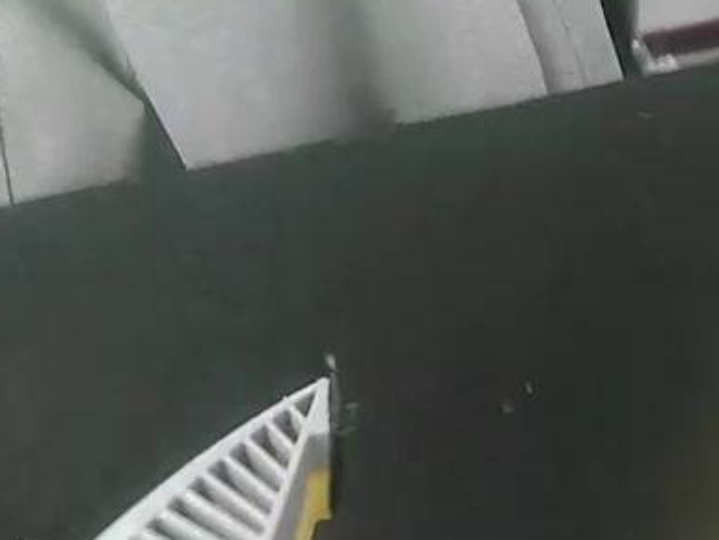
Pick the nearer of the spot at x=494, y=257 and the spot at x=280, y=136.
spot at x=494, y=257
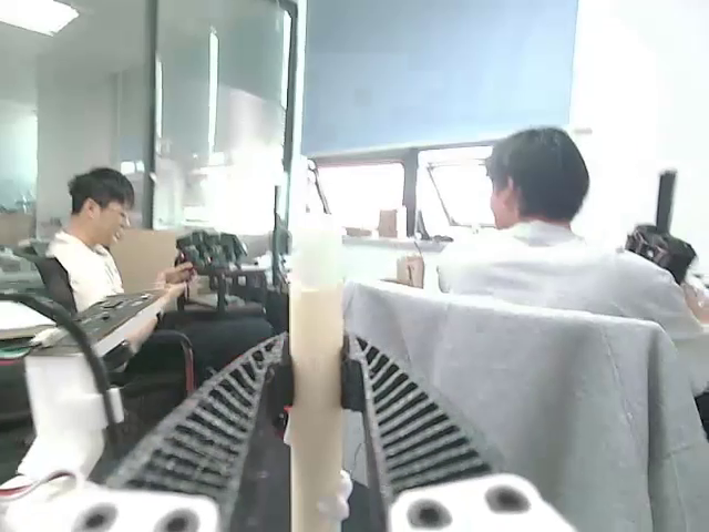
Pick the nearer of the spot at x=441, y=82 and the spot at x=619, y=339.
spot at x=619, y=339
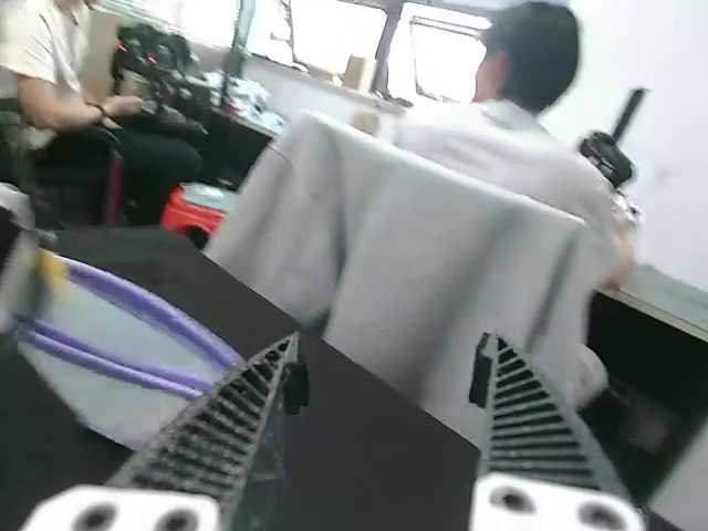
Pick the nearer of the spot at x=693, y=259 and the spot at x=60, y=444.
spot at x=60, y=444
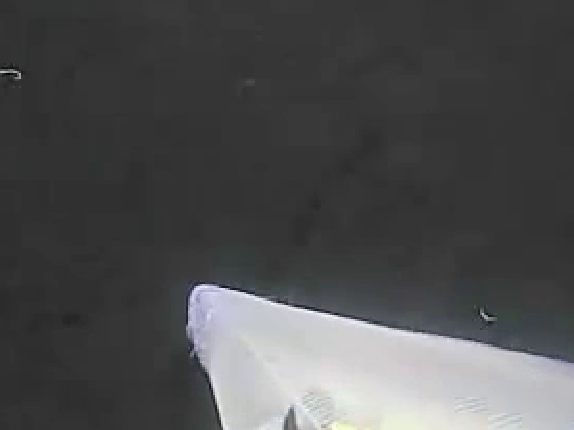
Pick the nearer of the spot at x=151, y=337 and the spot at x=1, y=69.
spot at x=151, y=337
